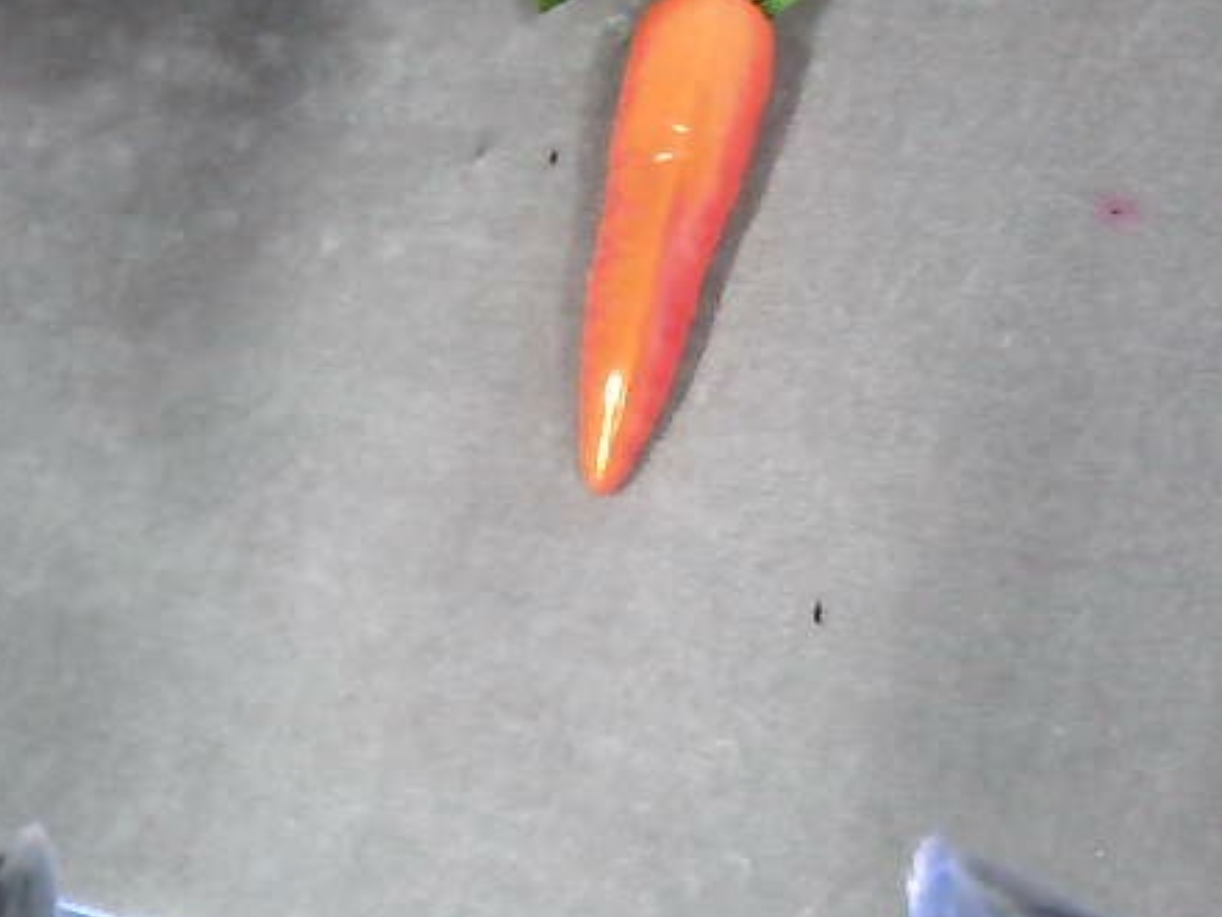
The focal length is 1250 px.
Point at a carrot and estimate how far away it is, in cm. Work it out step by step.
Location: (698, 87)
Opposite edges: (603, 208), (721, 241)
Span in the image = sqrt((721 - 603)**2 + (241 - 208)**2) = 123 px
Physical span ~ 3.4 cm
Depth = focal length * physical span / span in the image = 1250 * 3.4 / 123 = 34.6 cm
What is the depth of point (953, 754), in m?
0.311
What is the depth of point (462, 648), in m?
0.353
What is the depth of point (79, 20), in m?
0.446
